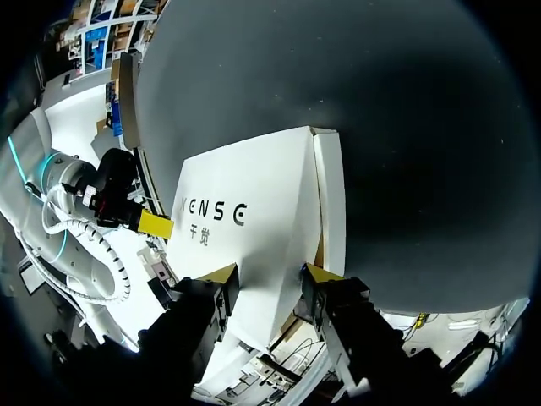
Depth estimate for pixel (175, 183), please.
approx. 40.1 centimetres

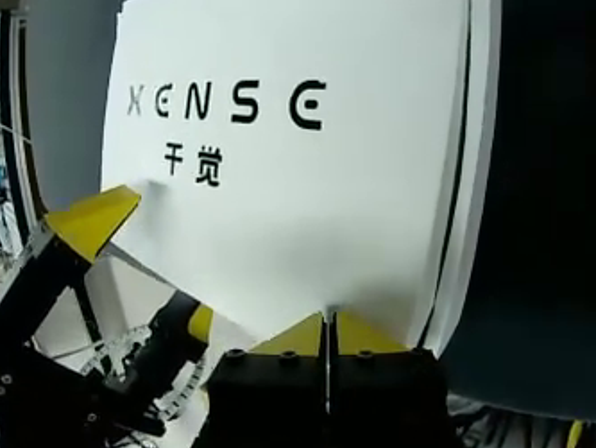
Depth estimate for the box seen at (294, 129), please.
approx. 10.9 centimetres

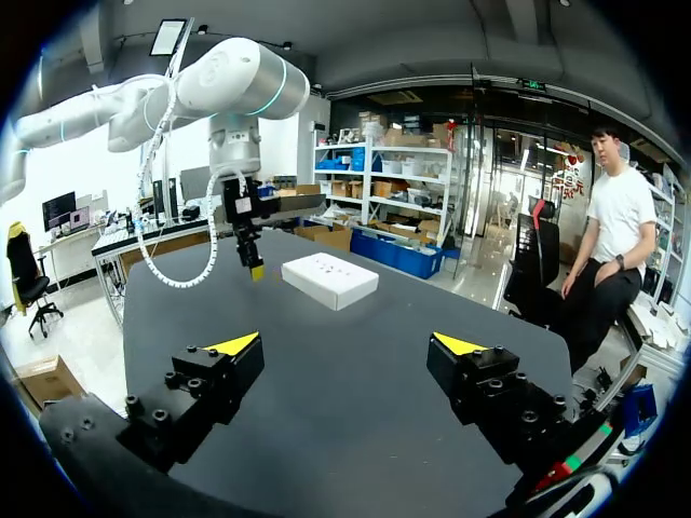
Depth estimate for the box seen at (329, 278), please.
approx. 50.5 centimetres

